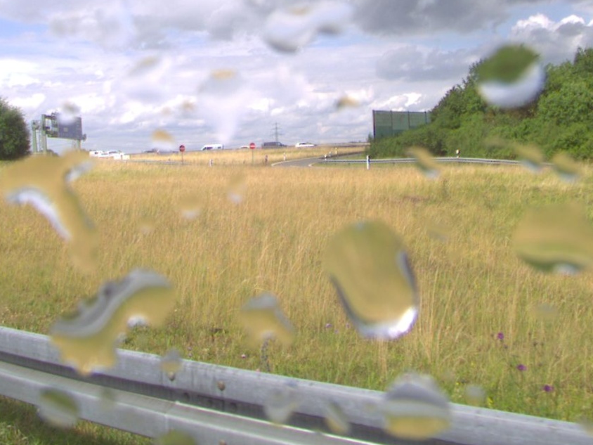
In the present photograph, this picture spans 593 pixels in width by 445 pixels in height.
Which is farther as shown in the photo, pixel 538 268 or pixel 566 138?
pixel 566 138

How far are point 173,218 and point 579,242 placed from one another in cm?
966

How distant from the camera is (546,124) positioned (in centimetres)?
5794

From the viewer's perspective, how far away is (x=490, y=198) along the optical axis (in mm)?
22246

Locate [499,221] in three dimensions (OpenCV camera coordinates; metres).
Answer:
(5.69, -0.07, 20.30)

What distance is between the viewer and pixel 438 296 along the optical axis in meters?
9.09

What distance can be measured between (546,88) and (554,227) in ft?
154

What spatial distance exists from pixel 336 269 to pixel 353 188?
44.1ft

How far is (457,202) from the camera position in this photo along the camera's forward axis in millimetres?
22904

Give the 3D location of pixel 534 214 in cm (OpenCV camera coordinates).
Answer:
(704, -30, 2142)

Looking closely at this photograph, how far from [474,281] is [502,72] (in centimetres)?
6383

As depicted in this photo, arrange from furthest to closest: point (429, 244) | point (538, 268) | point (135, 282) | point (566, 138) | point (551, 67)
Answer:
point (551, 67) → point (566, 138) → point (429, 244) → point (538, 268) → point (135, 282)

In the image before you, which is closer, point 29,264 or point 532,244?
point 29,264

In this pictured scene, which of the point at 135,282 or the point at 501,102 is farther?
the point at 501,102

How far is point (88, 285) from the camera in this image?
820 centimetres

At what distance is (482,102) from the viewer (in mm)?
71194

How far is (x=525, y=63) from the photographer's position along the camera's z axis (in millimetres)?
67576

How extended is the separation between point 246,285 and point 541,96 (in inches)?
2362

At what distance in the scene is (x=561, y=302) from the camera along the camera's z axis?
8.51 meters

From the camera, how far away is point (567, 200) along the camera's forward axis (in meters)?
24.4

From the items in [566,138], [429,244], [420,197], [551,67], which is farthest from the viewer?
[551,67]

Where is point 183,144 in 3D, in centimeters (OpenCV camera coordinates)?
(-1245, -826, 7461)

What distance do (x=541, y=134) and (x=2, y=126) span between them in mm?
52621
